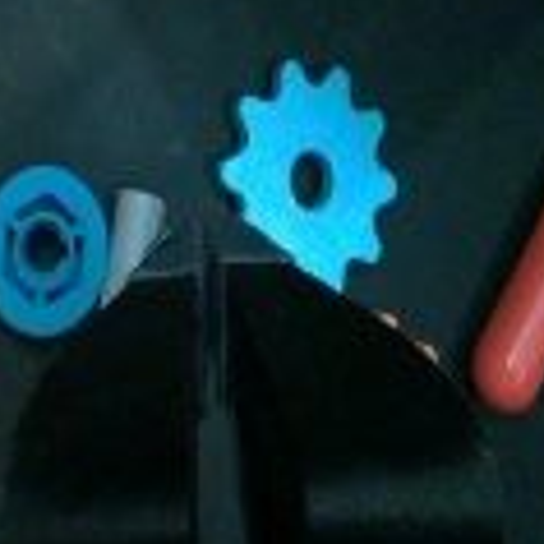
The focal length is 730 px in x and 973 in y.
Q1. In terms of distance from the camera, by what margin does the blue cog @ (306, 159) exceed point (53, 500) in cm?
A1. 14.7

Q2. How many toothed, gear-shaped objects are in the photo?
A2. Just one

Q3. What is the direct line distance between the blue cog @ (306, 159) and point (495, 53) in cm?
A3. 6.9

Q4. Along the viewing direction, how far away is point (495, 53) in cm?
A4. 23.8

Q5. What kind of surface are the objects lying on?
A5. They are lying on a plain, very dark surface.

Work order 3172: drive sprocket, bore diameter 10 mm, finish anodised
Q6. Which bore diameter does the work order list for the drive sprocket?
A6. The work order lists a bore diameter of 10 mm.

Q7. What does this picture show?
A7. A black gripper reaches over a dark surface holding a blue toothed gear, a round blue part with a hole in it, a grey tapered piece and a rounded red object.

